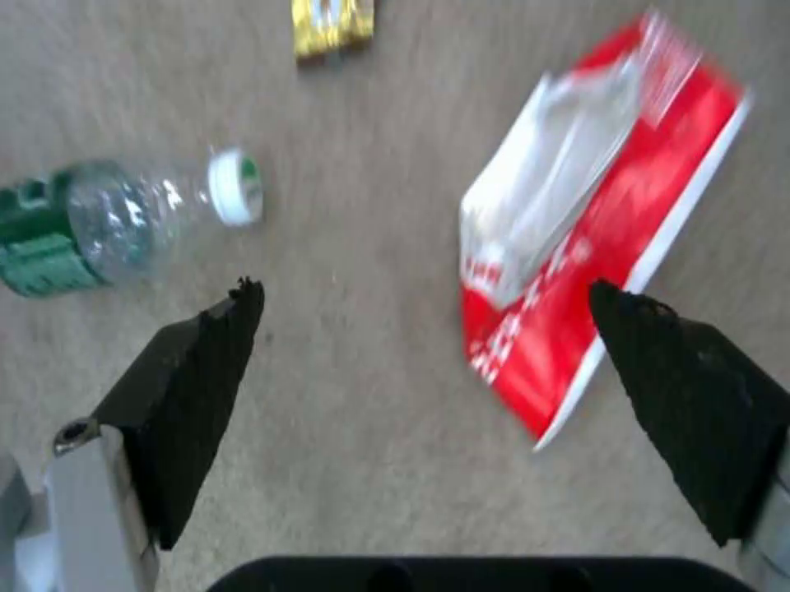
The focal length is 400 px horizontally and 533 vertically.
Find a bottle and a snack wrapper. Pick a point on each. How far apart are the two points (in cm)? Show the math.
Bottle: pixel (103, 223), depth ≈ 22.6 cm
Snack wrapper: pixel (327, 25), depth ≈ 23.1 cm
Offset across the image ≈ 15.3 cm
Depth offset = 23.1 - 22.6 = 0.5 cm
Straight-line distance = sqrt(offset across the image^2 + depth offset^2) = sqrt(15.3^2 + 0.5^2) = 15.3 cm
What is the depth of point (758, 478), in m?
0.072
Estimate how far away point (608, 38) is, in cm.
21.3
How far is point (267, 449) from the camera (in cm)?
26.1
